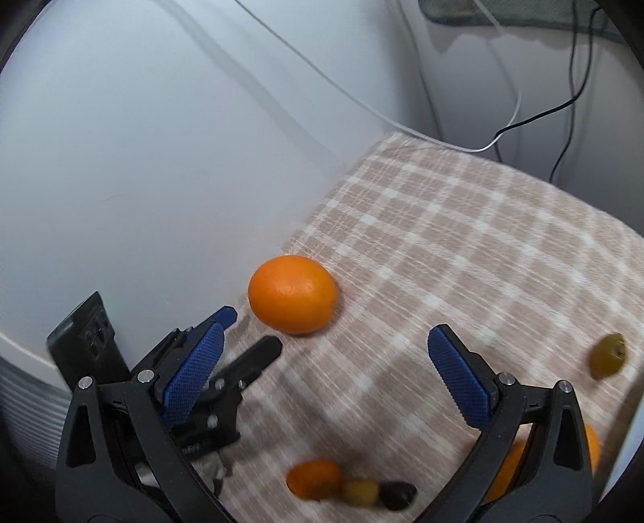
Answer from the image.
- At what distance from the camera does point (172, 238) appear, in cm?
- 18.6 cm
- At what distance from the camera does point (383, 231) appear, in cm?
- 21.3 cm
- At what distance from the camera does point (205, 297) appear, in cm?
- 23.0 cm
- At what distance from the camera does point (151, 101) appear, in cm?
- 12.7 cm
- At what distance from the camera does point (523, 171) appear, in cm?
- 28.8 cm
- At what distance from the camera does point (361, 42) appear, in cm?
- 21.5 cm
